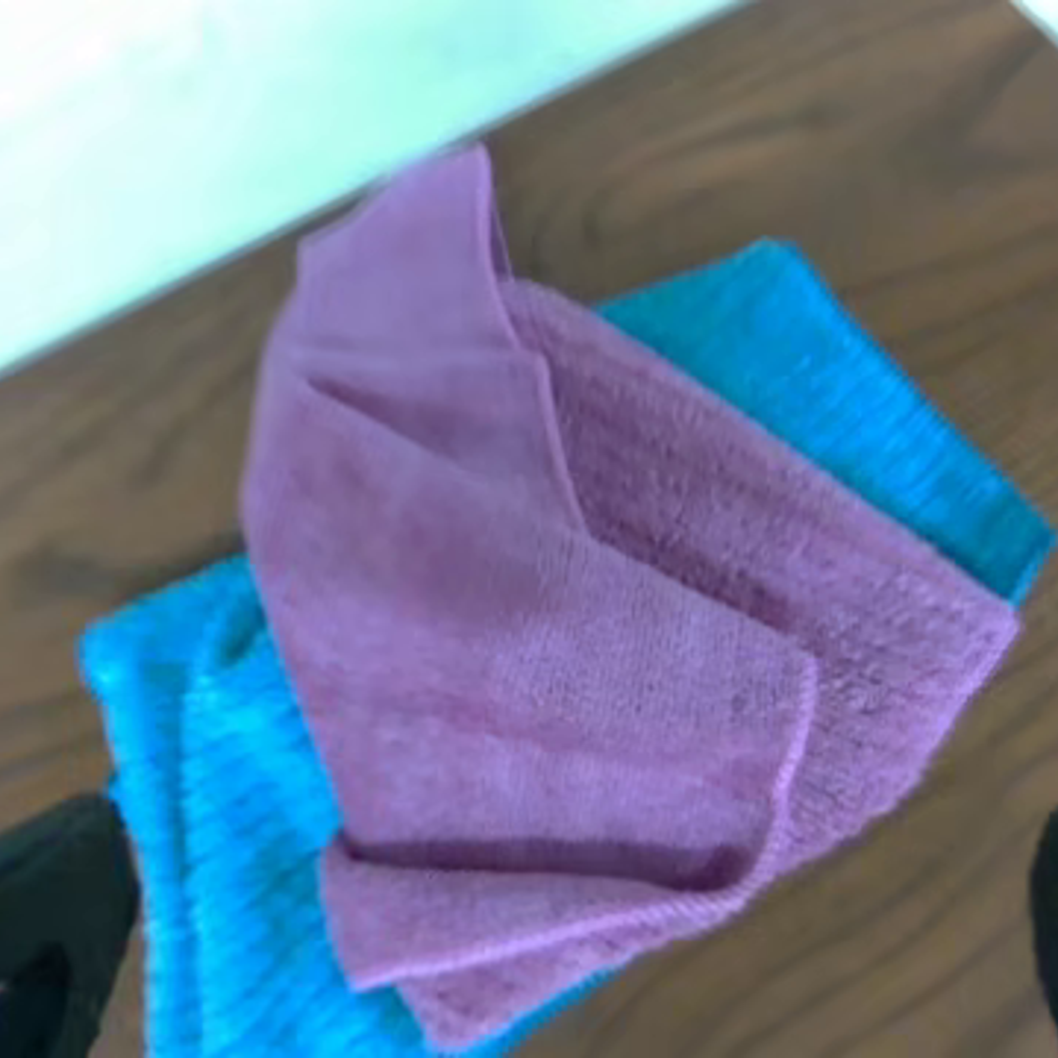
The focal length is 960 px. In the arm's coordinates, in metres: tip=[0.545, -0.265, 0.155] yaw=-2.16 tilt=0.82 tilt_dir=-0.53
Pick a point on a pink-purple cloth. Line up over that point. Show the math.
Pink-purple cloth: at (642, 659)
Spot straight below the gripper: (604, 895)
Gap right in the image ≈ 0.009 m
Gap up in the image ≈ 0.050 m
Image right, in the arm's axes = (cos(yaw), sin(yaw)) = (cos(-2.16), sin(-2.16)) = (-0.556, -0.831)
Image up, in the arm's axes = (-sin(yaw), cos(yaw)) = (0.831, -0.556)
Move = gap right · image right + gap up · image up = 0.009 · (-0.556, -0.831) + 0.050 · (0.831, -0.556) = (0.037, -0.035) m
Goal = tip + move = (0.545, -0.265) + (0.037, -0.035) = (0.582, -0.300) m
Length of the move = √(0.037² + (-0.035)²) = 0.051 m
Lined up to begin with (within 0.02 m)? 0.051 ≥ 0.02, so no
